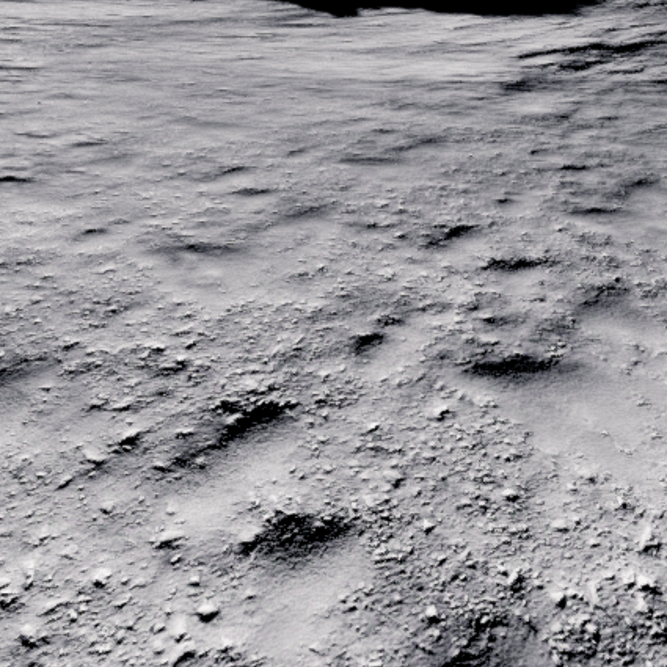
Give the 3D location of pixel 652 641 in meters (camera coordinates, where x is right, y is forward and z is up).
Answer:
(1.73, 2.76, -1.65)

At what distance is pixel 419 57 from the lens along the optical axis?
706 inches

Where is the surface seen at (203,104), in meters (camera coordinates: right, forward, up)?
(-3.18, 12.19, 5.67)

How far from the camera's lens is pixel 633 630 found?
2.81 meters

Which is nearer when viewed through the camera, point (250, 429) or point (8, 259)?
point (250, 429)

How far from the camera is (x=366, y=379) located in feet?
14.6

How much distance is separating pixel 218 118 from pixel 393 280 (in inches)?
301

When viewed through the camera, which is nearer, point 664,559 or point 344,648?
point 344,648

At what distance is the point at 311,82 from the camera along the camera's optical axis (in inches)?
563

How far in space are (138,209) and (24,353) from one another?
319cm

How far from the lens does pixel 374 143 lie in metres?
9.85

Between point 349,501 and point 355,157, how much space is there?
7.20 meters

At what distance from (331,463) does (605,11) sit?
2833 centimetres

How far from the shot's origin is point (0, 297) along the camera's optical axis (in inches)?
216

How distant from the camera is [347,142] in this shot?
9.92 meters

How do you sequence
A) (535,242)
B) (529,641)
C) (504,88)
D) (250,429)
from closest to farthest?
(529,641), (250,429), (535,242), (504,88)

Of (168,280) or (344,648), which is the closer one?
(344,648)

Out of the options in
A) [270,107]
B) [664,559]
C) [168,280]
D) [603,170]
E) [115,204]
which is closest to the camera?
[664,559]

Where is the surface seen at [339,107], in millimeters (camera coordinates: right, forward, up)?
(164, 12065, 5681)

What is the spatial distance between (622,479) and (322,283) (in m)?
3.50

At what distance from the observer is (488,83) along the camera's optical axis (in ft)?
46.8

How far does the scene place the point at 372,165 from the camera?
8816 millimetres

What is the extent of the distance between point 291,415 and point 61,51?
20.0 meters
